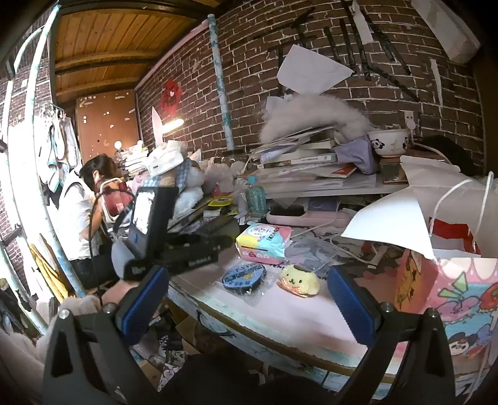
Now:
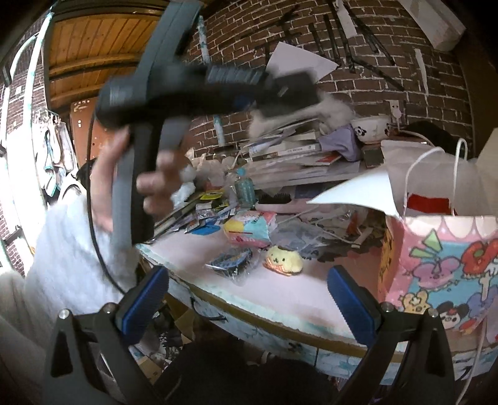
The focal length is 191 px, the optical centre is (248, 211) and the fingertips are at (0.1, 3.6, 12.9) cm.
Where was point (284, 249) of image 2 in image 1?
[301, 269]
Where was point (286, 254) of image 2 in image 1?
[303, 276]
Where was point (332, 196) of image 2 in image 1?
[360, 224]
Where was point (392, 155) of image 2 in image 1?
[416, 176]
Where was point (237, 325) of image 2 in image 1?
[246, 341]
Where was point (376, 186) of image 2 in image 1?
[408, 216]
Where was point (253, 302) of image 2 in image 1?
[267, 326]
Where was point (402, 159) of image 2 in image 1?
[427, 182]
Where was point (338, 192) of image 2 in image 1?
[365, 218]
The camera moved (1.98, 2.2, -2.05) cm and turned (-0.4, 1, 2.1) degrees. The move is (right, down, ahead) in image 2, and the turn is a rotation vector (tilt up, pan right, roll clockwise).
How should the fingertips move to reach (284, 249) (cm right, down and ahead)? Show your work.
Match in image 1: (301, 269)
Lens distortion: too large to triangulate
Depth by eye ~ 28.2 cm
Right of the camera ~ 5.5 cm
Down from the camera ~ 5.8 cm
From the fingertips = (right, down, depth) - fingertips = (5.5, 5.8, 28.2) - (0.1, 3.6, 12.9) = (5.4, 2.2, 15.3) cm
Between the fingers? no
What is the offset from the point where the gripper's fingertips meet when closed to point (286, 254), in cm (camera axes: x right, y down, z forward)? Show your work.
Match in image 1: (303, 276)
Lens distortion: too large to triangulate
Depth by eye ~ 26.5 cm
Right of the camera ~ 5.4 cm
Down from the camera ~ 6.2 cm
From the fingertips = (right, down, depth) - fingertips = (5.4, 6.2, 26.5) - (0.1, 3.6, 12.9) = (5.3, 2.6, 13.6) cm
Between the fingers? no
